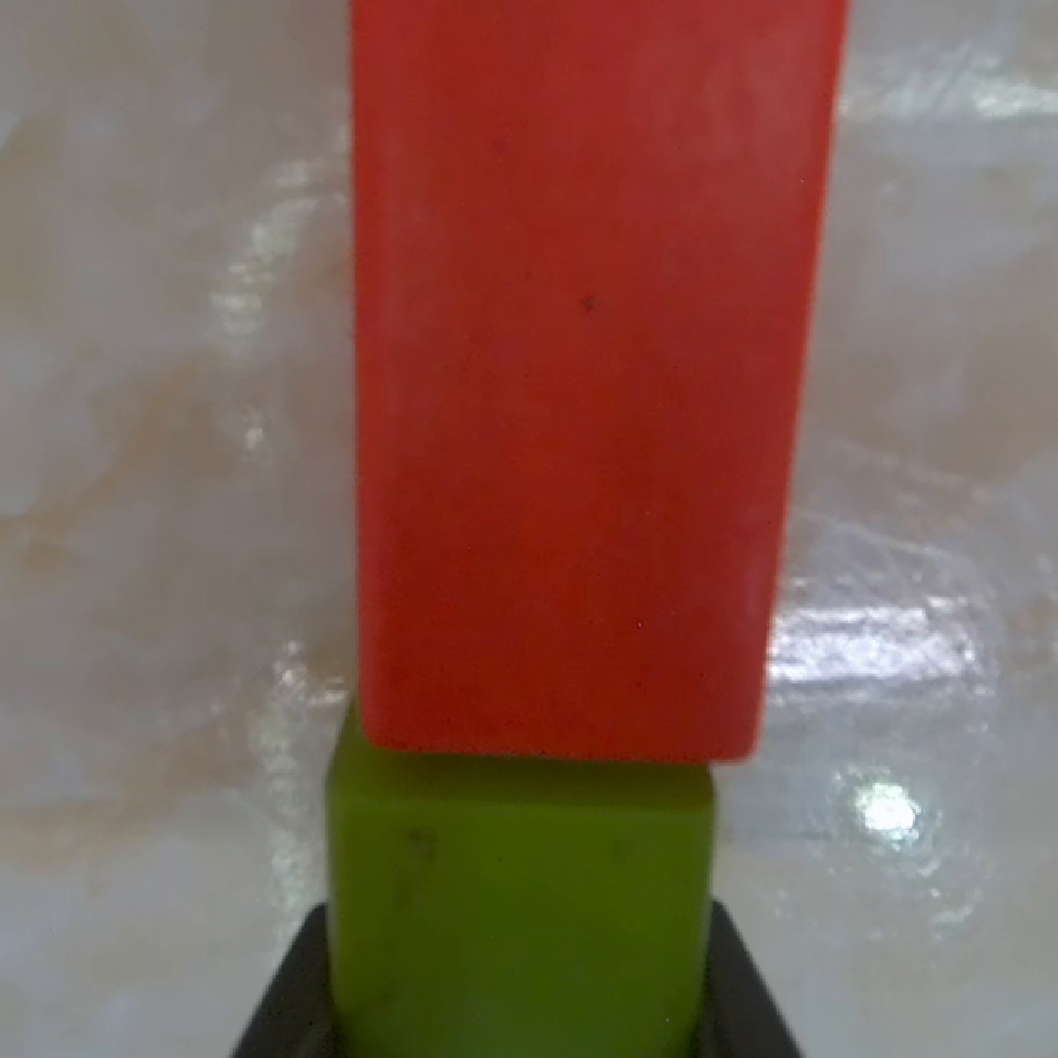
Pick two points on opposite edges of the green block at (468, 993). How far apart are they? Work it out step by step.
Actual span ≈ 2.9 cm
Edge pixels: (331, 993), (703, 993)
Apparent span = 703 - 331 = 372 px
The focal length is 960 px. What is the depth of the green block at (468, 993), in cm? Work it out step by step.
Depth = focal length · actual span / apparent span = 960 · 2.9 / 372 = 7.5 cm
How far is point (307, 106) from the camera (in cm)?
8.6
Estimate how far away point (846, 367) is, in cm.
9.1
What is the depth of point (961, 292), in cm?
8.9
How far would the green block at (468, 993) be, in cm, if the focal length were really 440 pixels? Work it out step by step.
Depth = focal length · actual span / apparent span = 440 · 2.9 / 372 = 3.4 cm
